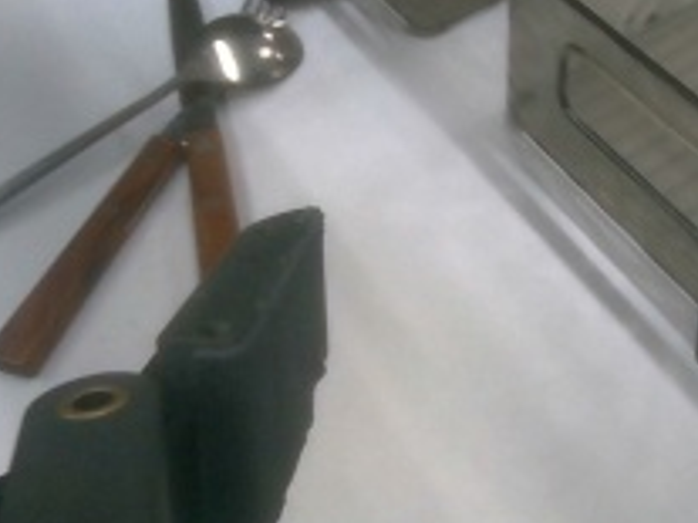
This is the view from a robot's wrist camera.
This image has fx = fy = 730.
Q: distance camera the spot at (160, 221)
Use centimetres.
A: 27.5 centimetres
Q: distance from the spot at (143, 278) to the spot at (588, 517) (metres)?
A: 0.164 metres
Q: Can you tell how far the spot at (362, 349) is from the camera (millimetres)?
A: 237 millimetres
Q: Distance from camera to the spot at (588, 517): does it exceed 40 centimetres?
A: no
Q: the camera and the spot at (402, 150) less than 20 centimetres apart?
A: no
